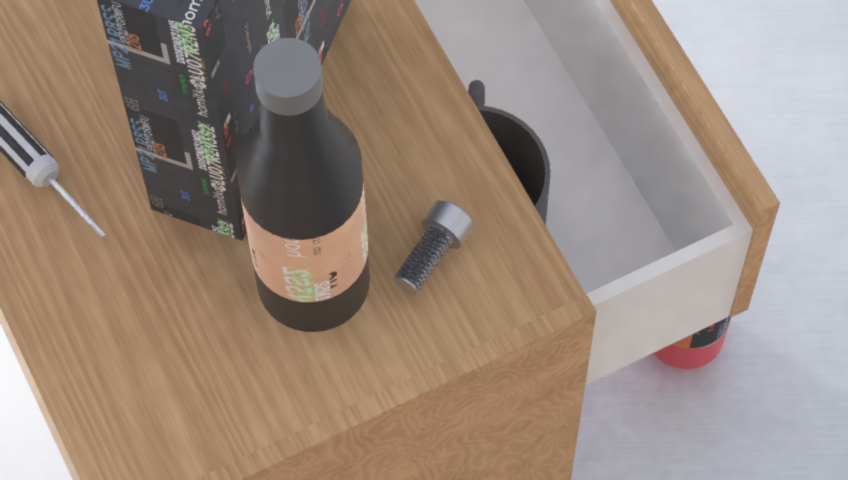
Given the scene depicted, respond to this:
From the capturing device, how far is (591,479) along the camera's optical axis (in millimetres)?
1717

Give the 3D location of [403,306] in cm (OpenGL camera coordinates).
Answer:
(-1.1, -3.5, -123.1)

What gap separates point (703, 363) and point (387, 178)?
551mm

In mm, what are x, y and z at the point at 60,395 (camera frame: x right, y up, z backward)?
(-188, -81, -1211)

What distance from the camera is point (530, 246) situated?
1.25 m

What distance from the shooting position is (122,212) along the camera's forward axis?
1255 mm

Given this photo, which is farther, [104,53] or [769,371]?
[769,371]

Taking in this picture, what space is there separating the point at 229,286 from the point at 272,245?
0.11 m

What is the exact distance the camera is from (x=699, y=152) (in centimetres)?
131.4

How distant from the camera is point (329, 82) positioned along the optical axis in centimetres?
128.8

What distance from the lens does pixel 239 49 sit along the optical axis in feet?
3.65

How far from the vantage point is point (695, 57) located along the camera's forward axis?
1.86m

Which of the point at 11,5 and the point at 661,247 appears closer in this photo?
the point at 11,5

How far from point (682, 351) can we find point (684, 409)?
4.7 cm

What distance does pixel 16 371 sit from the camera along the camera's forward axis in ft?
5.76

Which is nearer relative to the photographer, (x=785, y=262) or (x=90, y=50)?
(x=90, y=50)

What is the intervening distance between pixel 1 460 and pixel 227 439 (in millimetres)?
570
